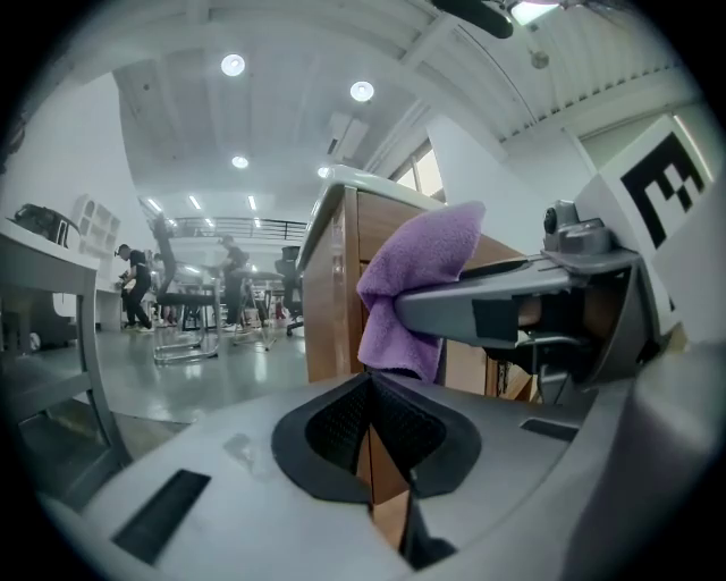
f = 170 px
1. The cloth at <414, 284> — depth (inches)? Just the number.
4.2
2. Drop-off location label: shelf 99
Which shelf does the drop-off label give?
Shelf 99
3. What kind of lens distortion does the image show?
Strong fisheye distortion with dark corners
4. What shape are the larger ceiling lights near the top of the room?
Round
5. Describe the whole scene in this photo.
A grey gripper holds a purple cloth beside a wooden cabinet with a pale top. Behind it is a bright, open indoor space with people, chairs and tables. The ceiling is white with many lights.
